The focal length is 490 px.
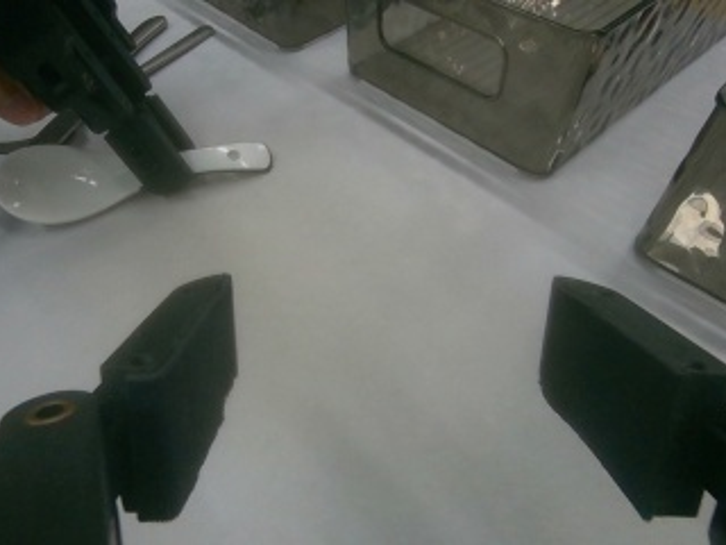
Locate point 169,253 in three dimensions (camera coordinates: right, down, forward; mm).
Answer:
(-93, -9, 232)

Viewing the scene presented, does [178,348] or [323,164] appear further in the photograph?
[323,164]

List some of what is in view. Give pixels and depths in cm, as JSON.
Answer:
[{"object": "spoon", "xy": [57, 185], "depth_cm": 24.9}]

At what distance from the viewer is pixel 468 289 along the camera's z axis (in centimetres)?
21.6

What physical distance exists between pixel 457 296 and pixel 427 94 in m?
0.125

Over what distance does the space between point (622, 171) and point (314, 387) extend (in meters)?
0.193

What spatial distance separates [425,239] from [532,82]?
0.275 feet

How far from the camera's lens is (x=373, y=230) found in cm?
23.8

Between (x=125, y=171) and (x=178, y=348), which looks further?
(x=125, y=171)

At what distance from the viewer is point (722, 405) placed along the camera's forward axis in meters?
0.068

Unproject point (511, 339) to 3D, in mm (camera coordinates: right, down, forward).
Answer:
(60, 27, 201)

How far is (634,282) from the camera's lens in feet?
0.712

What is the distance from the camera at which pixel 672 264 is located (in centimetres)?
21.2

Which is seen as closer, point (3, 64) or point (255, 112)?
point (3, 64)

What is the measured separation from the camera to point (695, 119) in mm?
283

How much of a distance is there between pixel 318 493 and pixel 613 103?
23.4 cm

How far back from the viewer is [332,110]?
0.296 metres

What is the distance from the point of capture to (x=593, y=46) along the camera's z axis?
0.656 feet
